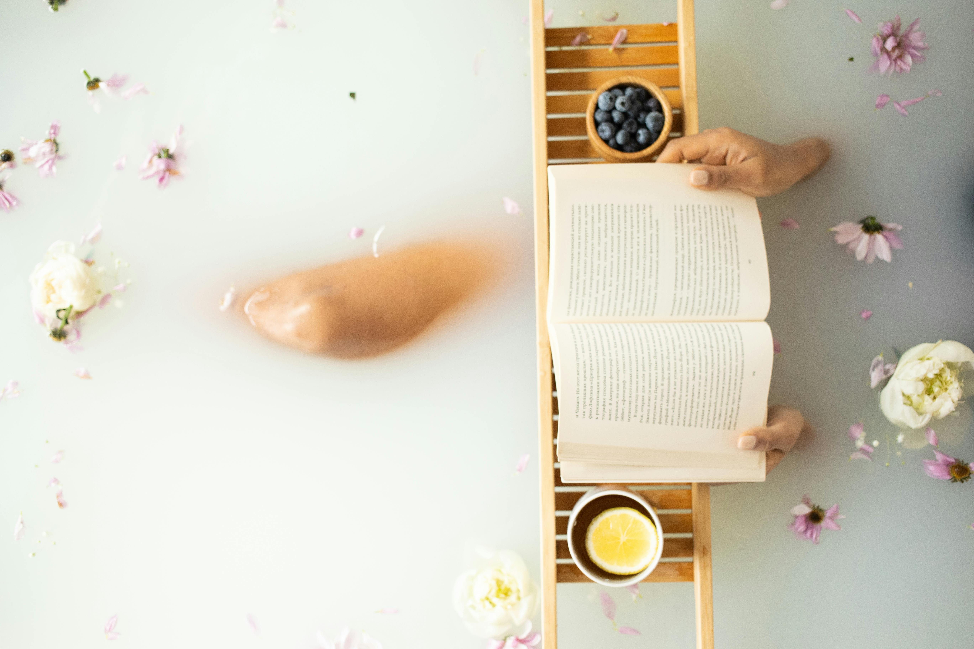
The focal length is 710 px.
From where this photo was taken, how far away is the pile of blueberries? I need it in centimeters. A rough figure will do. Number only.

65

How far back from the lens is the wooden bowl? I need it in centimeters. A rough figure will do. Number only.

65

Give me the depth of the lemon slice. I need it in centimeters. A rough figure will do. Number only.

63

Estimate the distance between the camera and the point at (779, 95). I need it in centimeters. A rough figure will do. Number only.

78

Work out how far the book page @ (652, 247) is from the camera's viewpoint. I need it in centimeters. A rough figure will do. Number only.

64

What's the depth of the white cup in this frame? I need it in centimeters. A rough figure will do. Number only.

65

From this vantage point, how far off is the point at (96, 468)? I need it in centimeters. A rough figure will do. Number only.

81

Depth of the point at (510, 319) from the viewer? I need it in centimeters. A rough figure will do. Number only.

79

